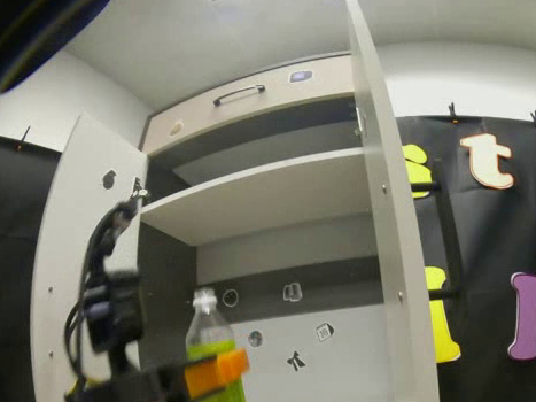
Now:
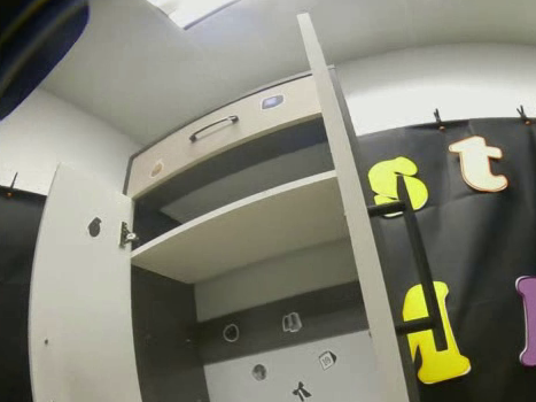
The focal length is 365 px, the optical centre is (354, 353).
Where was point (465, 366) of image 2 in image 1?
[456, 352]
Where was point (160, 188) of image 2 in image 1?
[176, 148]
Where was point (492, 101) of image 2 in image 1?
[506, 102]
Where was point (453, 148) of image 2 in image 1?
[464, 143]
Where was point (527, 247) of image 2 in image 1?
[526, 245]
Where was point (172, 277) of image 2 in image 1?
[177, 238]
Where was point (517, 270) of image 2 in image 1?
[513, 266]
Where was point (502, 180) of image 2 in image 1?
[508, 179]
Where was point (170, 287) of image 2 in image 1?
[174, 247]
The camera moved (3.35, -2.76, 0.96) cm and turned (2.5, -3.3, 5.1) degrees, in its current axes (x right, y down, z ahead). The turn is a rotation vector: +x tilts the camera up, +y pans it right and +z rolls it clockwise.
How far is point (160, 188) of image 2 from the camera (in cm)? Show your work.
Match in image 1: (176, 148)
Lens distortion: too large to triangulate
Depth ≈ 57.6 cm
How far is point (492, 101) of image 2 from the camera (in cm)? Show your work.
Match in image 1: (506, 102)
Lens distortion: too large to triangulate
Depth ≈ 115.8 cm
